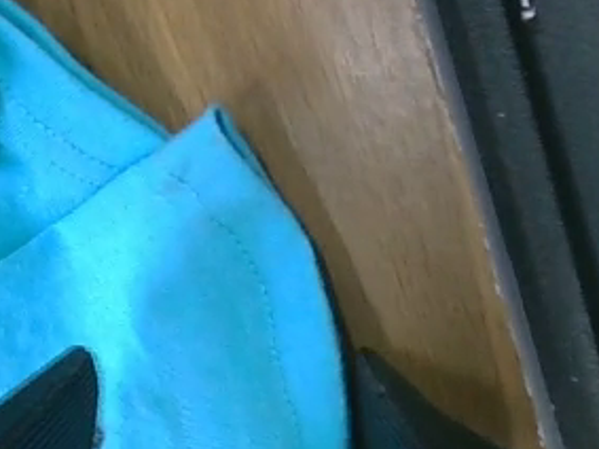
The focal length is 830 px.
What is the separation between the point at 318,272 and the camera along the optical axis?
0.150 m

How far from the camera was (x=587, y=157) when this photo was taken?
0.135 m

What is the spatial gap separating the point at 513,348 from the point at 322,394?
3.5cm

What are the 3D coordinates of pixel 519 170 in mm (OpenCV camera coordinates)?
(36, -9, 139)

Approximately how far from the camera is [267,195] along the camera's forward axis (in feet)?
0.495

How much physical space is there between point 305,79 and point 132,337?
6.0cm

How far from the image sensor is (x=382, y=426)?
0.105 metres

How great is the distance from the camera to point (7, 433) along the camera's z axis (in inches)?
3.87

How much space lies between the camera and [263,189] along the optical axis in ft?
0.495

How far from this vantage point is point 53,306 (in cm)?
16.6

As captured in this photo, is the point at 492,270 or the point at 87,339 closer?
the point at 492,270

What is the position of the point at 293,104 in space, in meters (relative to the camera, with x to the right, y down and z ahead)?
(-0.001, -0.021, 0.151)

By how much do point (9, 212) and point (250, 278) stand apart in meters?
0.053

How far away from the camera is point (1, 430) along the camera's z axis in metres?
0.099

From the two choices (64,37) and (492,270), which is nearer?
(492,270)

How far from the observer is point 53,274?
0.543 ft

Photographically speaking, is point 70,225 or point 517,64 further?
point 70,225

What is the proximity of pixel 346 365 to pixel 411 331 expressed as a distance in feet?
0.045

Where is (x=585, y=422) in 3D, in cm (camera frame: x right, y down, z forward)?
(4.8, 3.3, 14.0)
